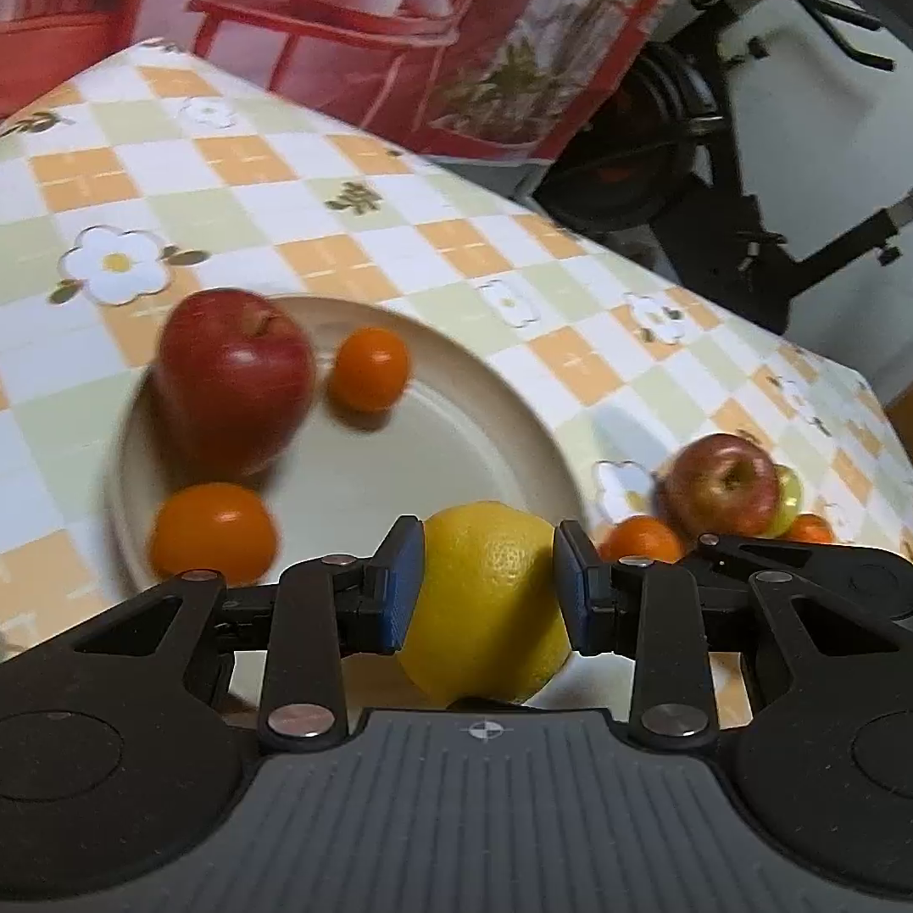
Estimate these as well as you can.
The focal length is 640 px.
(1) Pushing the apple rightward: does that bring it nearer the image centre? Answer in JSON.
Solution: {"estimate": "yes"}
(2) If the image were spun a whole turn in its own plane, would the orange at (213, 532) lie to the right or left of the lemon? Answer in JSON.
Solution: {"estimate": "left"}
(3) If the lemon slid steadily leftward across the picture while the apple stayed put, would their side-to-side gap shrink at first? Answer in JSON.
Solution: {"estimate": "yes"}
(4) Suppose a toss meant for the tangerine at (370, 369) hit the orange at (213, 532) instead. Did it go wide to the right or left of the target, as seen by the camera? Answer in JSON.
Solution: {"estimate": "left"}
